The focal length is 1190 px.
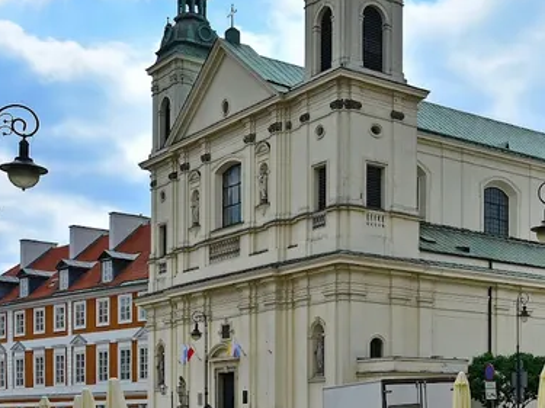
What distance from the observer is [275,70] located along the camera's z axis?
187 ft

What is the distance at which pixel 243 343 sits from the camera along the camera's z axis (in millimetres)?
53156

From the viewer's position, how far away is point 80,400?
23.3 meters

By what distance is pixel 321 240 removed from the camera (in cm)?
4964

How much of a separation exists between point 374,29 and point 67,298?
3258 cm

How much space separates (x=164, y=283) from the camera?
199ft

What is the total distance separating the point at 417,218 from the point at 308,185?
4905 millimetres

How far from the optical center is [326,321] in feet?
161

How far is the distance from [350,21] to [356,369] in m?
14.6

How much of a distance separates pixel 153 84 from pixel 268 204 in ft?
46.4

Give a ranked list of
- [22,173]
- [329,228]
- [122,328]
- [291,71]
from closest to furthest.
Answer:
[22,173]
[329,228]
[291,71]
[122,328]

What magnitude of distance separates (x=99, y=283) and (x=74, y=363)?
507cm

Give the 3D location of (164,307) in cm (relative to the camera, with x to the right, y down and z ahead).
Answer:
(-530, 511, 5999)

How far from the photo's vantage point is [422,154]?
5563 cm

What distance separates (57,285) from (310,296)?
3303 centimetres

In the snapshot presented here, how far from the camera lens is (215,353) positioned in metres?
55.1

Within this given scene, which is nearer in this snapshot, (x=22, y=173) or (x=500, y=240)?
(x=22, y=173)

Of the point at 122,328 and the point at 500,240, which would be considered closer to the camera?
the point at 500,240

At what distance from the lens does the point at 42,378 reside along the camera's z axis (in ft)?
252

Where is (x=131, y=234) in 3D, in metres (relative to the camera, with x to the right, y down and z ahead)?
(-9.02, 1.94, 77.78)

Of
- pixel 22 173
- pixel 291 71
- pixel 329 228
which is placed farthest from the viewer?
pixel 291 71

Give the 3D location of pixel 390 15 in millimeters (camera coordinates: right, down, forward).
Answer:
(5123, -8253, 51456)

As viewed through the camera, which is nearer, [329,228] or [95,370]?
[329,228]
